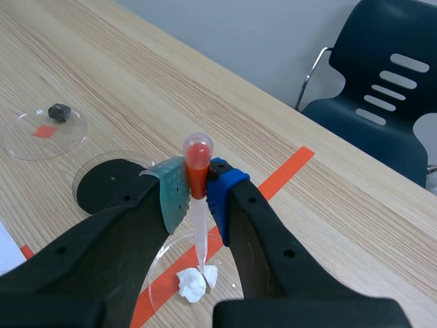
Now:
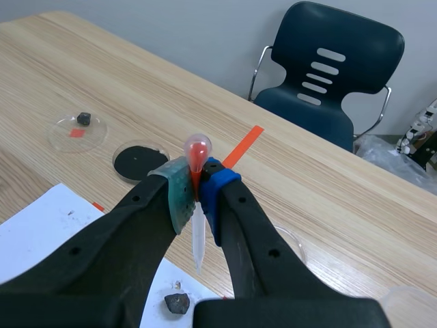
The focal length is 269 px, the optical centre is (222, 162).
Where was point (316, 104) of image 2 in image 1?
[379, 123]
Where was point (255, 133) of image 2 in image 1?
[300, 158]
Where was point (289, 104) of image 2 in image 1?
[345, 121]
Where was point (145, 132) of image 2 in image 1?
[139, 139]
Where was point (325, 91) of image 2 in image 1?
[394, 108]
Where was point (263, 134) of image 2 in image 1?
[311, 161]
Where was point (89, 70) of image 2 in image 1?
[93, 52]
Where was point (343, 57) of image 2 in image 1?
[426, 66]
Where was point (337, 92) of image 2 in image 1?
[410, 111]
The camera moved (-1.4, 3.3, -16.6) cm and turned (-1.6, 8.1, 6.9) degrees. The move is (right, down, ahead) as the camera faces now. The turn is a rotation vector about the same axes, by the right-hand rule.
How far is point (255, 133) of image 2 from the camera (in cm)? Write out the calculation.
In image 1: (300, 158)
Lens distortion: small
Without the rotation = (300, 158) rotated by (1.6, -8.1, -6.9) degrees = (259, 144)
Shift in y = 144 − 133 = 11 px
Pixels from centre = 144 − 162 = -18 px
Depth = (focal length × move down − pixels from centre × move ahead) / shift = (269 × 3.3 − (-18) × (-16.6)) / 11 = (887.7 − 298.8) / 11 = 588.9 / 11 = 53.5 cm
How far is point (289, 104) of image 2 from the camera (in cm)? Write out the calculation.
In image 1: (345, 121)
Lens distortion: small
Without the rotation = (345, 121) rotated by (1.6, -8.1, -6.9) degrees = (296, 104)
Shift in x = 296 − 289 = 7 px, too small to triangulate
Estimated depth ≈ 112.9 cm
